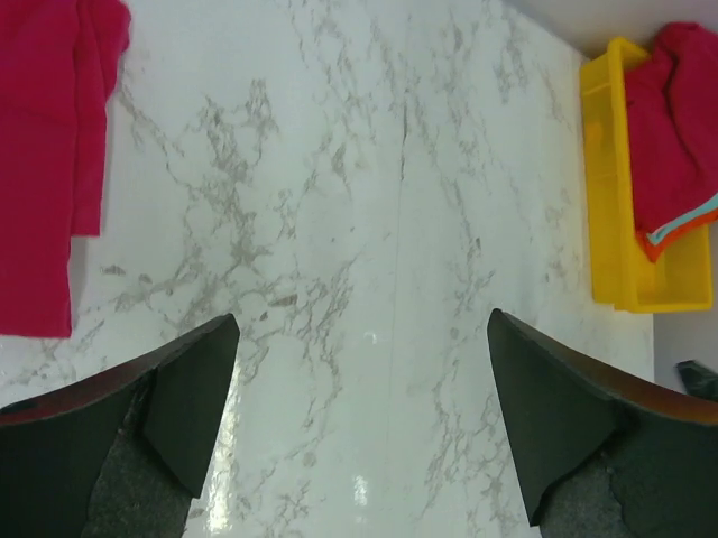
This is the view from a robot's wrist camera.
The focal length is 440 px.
Determine whether pixel <74, 39> or pixel <457, 141> is closer to the camera.
A. pixel <74, 39> B. pixel <457, 141>
A
Is pixel <452, 450> located more distant from the camera compared to pixel <682, 67>?
A. No B. Yes
A
For this photo, is pixel <485, 470> or pixel <39, 400> closer to the camera?
A. pixel <39, 400> B. pixel <485, 470>
A
Judging from the image, how far is pixel <74, 39> from pixel <682, 67>?
A. 55.9in B. 27.8in
B
What's the straight distance from pixel <45, 352> over to pixel <452, 450>?
A. 5.0in B. 14.5in C. 8.5in D. 24.6in
B
